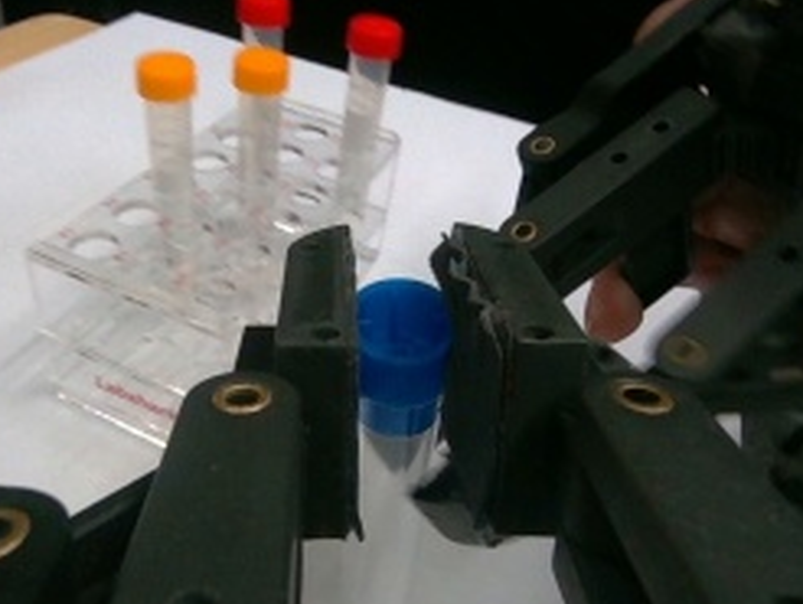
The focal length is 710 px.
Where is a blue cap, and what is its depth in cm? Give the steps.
Pixel: (403, 308)
Edge pixels: (403, 279), (403, 432)
Size in pixels = 432 - 279 = 153 px
Physical size ≈ 2.0 cm
Depth = focal length · physical size / size in pixels = 710 · 2.0 / 153 = 9.3 cm
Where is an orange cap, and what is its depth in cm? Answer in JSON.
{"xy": [168, 76], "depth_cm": 24.8}
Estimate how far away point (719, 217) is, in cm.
16.1
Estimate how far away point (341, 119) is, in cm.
34.1
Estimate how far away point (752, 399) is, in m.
0.102
